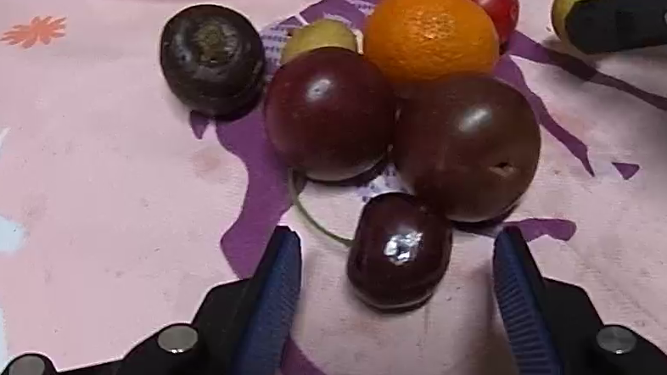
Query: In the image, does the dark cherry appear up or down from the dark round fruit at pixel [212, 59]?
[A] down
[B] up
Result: A
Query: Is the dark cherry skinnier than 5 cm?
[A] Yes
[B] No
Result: A
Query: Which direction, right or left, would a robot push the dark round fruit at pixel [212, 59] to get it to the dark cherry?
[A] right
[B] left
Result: A
